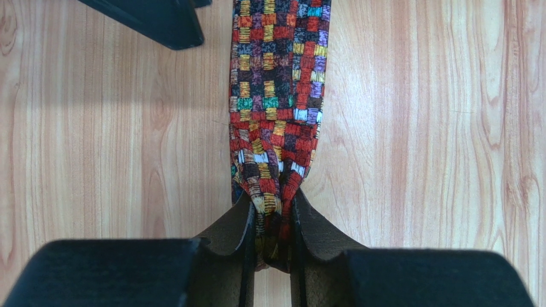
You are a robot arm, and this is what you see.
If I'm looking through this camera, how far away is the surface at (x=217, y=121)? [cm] 16
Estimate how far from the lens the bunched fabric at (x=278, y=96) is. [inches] 6
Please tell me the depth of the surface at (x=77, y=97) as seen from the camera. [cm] 16
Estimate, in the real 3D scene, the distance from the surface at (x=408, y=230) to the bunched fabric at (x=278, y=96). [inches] 4
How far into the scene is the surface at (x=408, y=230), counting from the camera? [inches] 6
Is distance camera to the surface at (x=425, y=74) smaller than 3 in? Nope
